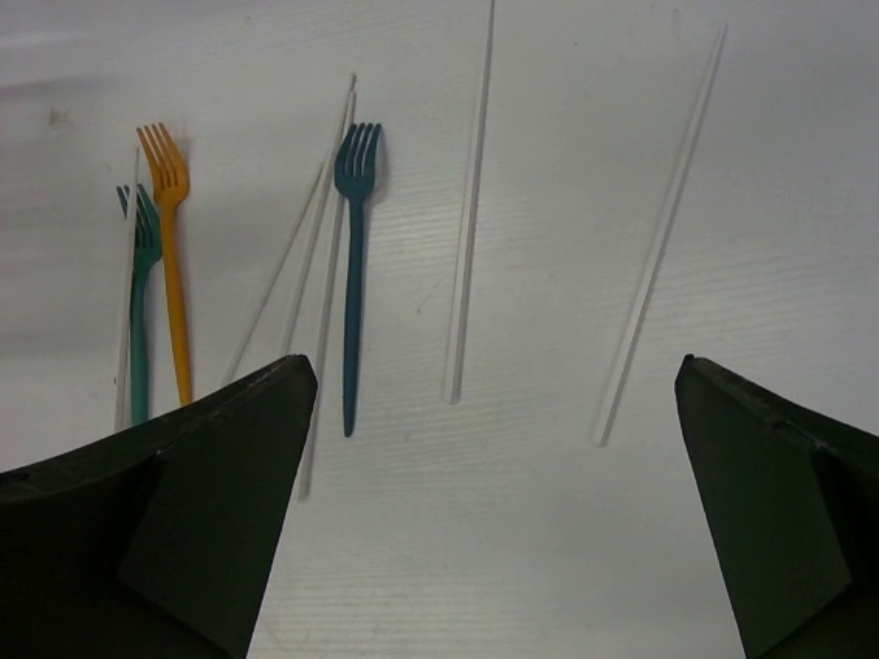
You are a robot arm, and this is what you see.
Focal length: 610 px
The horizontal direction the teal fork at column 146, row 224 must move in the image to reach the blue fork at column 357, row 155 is right.
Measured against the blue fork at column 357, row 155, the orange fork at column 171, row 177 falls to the left in the image.
